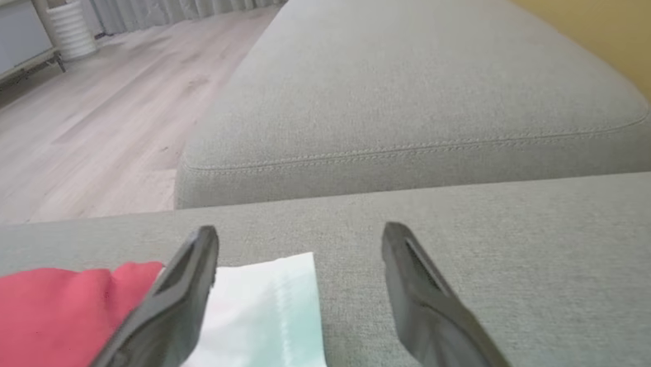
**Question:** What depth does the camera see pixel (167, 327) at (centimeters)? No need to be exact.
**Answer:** 7 centimeters.

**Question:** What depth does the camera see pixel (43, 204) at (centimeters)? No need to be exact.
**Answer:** 113 centimeters.

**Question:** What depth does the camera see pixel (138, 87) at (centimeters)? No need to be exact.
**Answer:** 199 centimeters.

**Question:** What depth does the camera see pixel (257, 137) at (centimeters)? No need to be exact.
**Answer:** 47 centimeters.

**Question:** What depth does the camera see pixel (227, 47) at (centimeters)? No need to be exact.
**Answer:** 236 centimeters.

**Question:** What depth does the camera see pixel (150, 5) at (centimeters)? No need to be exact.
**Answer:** 336 centimeters.

